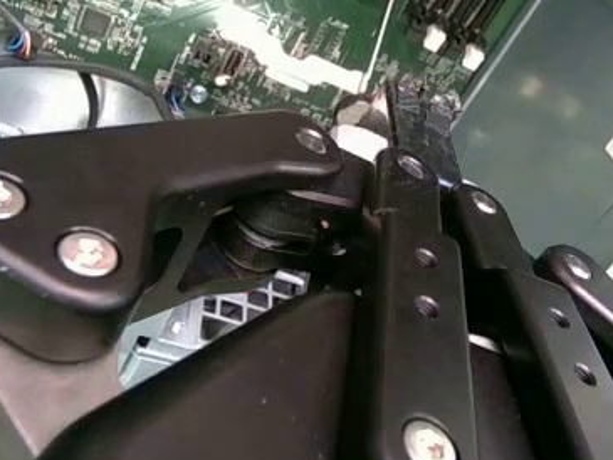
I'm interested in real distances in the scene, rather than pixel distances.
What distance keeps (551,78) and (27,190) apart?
0.722 ft

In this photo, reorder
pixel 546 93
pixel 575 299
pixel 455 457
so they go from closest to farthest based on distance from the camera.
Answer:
pixel 455 457
pixel 575 299
pixel 546 93

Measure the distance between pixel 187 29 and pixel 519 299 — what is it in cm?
22.5

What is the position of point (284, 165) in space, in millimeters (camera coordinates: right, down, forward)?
(-3, -11, 107)

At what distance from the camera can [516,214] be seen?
0.809 feet

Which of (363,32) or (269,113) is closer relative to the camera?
(269,113)

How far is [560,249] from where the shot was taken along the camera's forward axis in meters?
0.126

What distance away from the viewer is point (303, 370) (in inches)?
3.13

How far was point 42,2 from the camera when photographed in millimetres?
274

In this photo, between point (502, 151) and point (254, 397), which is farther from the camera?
point (502, 151)

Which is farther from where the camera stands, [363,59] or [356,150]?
[363,59]

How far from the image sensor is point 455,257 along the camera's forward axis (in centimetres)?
10.1

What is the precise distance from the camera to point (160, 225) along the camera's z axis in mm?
92

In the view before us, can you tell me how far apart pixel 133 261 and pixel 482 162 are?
0.225 m

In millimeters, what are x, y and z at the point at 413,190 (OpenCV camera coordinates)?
(19, -7, 116)

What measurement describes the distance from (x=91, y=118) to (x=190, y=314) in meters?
0.101

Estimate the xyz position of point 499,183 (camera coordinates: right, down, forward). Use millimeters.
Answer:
(78, -18, 262)

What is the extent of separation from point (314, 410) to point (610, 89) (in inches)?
7.39

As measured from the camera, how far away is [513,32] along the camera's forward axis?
0.928 ft

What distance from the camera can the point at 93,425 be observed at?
0.064m

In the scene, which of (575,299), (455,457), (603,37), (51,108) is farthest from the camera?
(51,108)

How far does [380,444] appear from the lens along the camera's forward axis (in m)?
0.065

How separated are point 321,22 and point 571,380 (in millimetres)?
229
